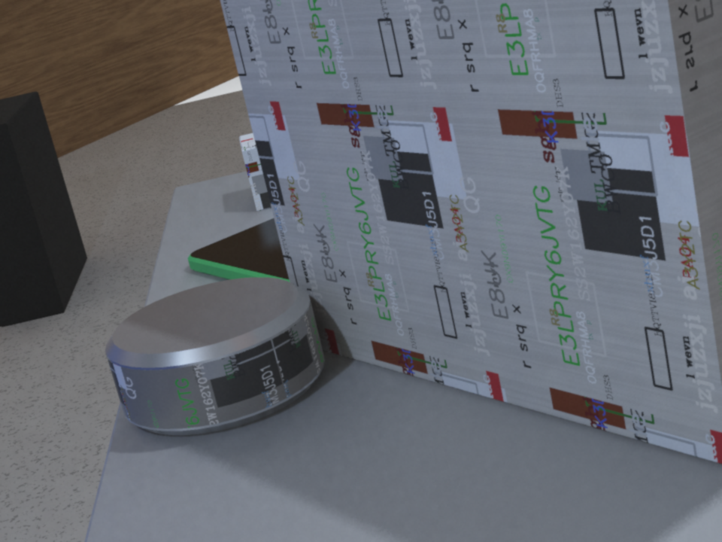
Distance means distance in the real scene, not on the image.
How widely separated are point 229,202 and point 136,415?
0.341m

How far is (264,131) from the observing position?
531mm

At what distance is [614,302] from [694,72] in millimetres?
82

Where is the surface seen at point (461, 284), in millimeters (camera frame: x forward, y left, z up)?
(466, -36, -5)

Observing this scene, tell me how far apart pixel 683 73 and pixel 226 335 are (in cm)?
21.3

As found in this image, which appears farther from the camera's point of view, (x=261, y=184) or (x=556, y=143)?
(x=261, y=184)

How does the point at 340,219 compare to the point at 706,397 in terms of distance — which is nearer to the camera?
the point at 706,397

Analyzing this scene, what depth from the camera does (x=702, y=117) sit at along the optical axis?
1.198 feet

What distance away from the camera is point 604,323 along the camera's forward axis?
0.415 metres

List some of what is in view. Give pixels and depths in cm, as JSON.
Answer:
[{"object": "can", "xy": [216, 356], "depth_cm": 49.0}]

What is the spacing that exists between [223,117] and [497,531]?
14.314 ft

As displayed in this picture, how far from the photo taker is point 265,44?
1.663 ft

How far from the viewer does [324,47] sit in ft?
1.568

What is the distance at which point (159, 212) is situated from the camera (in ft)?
11.657

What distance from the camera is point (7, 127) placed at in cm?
274.0

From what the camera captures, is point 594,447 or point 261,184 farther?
point 261,184

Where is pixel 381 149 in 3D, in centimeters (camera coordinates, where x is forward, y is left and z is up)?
(47.3, -0.7, 4.4)

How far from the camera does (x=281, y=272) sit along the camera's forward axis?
2.127 ft
